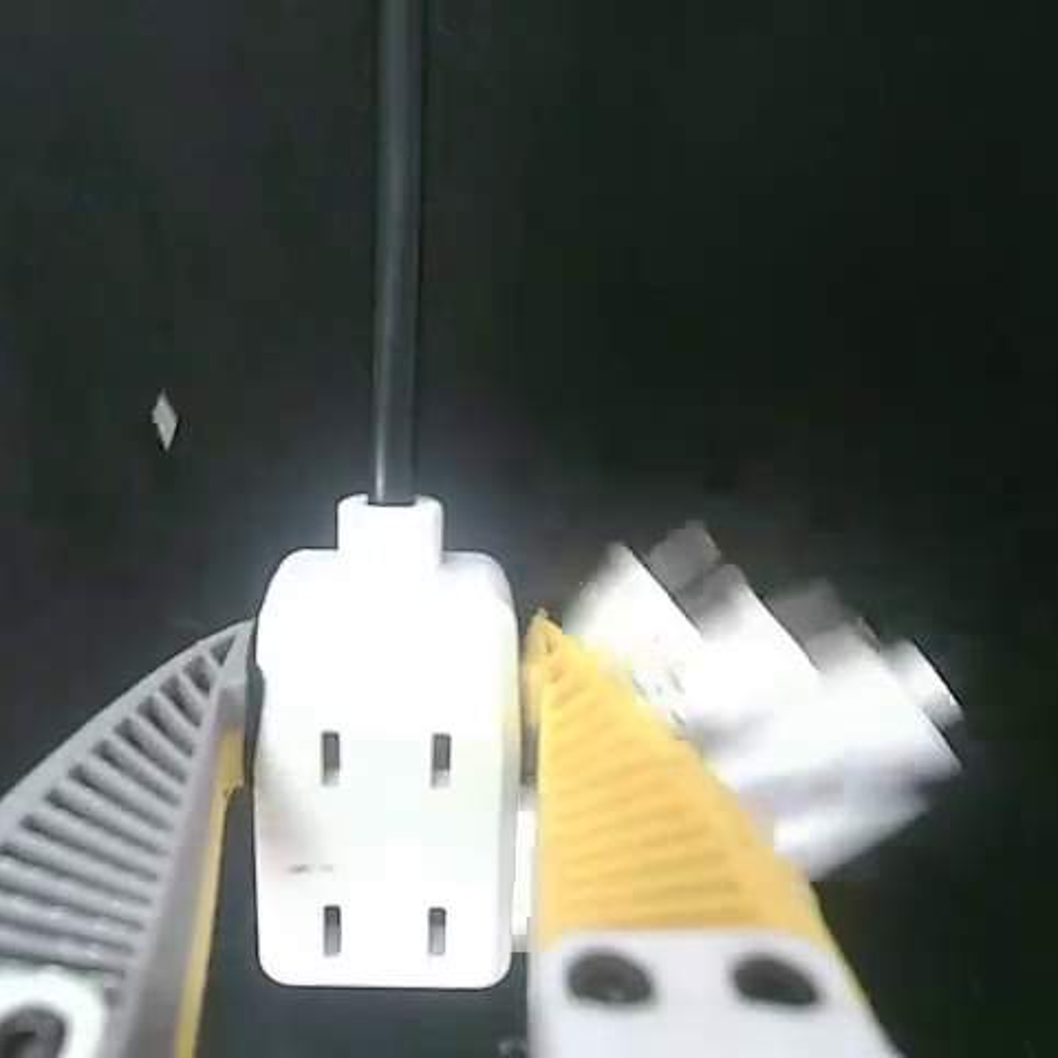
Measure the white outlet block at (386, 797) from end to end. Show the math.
Real span ≈ 6.0 cm
Edges: (383, 985), (391, 507)
Span in pixels = √((391 − 383)² + (985 − 507)²) = 478 px
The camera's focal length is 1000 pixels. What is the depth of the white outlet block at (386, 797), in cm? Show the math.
Depth = focal length × real span ÷ span in pixels = 1000 × 6.0 ÷ 478 = 12.6 cm
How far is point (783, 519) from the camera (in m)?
0.203
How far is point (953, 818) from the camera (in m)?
0.215
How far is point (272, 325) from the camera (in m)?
0.199
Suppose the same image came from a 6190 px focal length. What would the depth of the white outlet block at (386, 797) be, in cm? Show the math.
Depth = focal length × real span ÷ span in pixels = 6190 × 6.0 ÷ 478 = 77.7 cm
